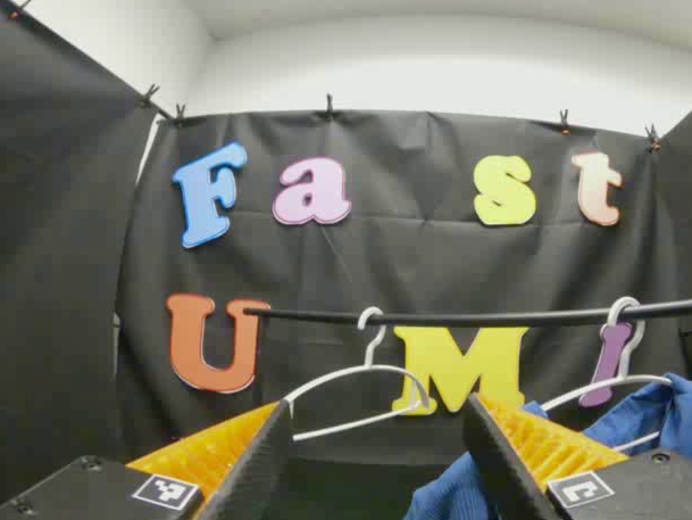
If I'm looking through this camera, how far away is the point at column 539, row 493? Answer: approximately 6.8 cm
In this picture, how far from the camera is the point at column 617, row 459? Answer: approximately 7.1 cm
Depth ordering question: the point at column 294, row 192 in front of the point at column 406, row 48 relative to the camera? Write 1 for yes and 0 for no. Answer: 1
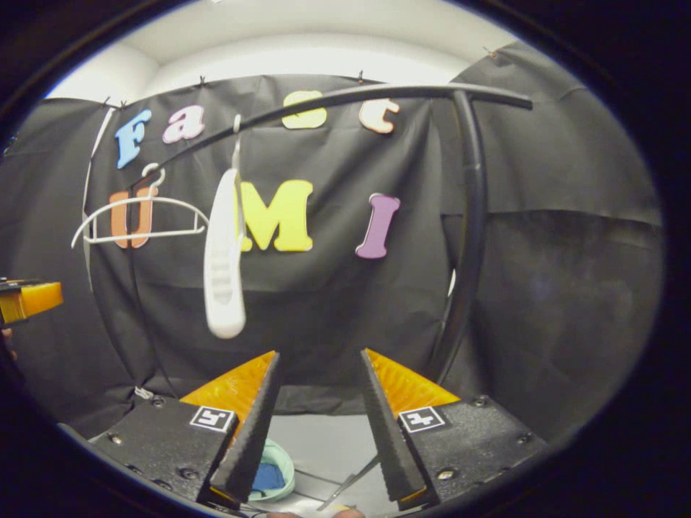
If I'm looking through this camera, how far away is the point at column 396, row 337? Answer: approximately 90.9 cm
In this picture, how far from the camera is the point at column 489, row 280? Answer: approximately 60.8 cm
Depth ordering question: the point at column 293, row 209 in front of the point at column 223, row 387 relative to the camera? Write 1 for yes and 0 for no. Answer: 0
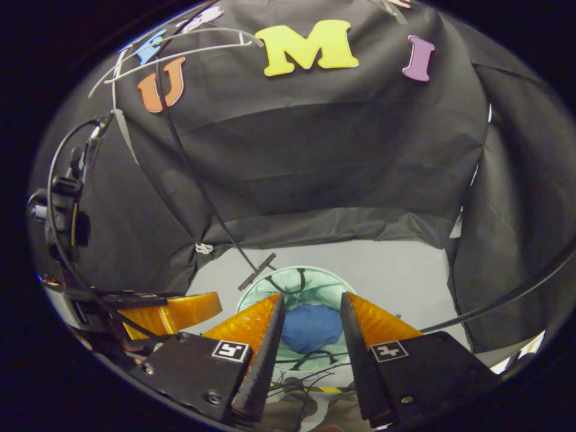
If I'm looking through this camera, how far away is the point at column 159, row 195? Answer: approximately 76.1 cm
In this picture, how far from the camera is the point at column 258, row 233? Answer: approximately 101.0 cm
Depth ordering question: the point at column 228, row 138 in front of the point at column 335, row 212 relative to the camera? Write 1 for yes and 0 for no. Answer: 1
